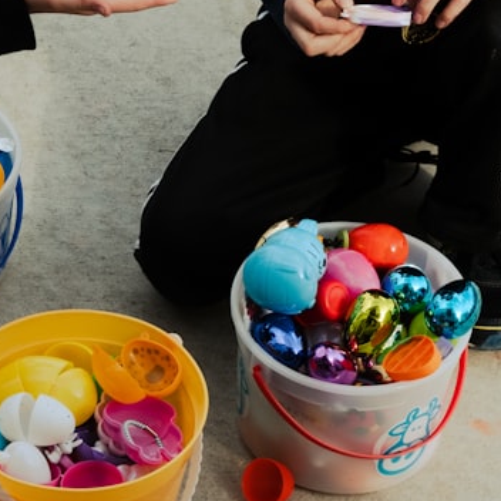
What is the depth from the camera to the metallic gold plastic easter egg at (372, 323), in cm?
169.3
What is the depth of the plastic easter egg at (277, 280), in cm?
171.8
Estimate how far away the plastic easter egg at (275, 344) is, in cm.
172.9
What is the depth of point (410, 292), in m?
1.741
